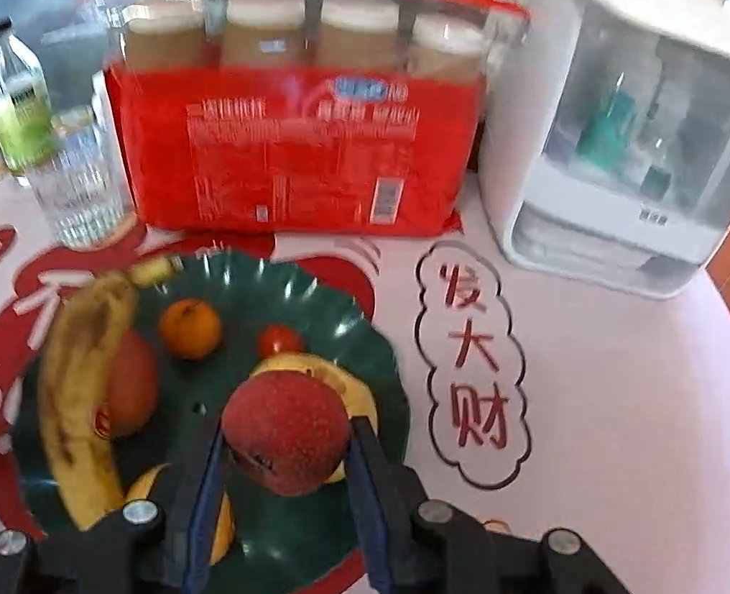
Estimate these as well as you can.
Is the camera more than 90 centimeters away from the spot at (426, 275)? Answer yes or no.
no
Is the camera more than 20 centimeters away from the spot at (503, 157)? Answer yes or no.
yes
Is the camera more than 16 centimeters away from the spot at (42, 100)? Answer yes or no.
yes
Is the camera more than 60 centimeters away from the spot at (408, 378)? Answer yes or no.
no
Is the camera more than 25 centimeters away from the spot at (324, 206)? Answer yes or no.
yes
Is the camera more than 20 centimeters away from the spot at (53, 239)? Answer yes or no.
yes
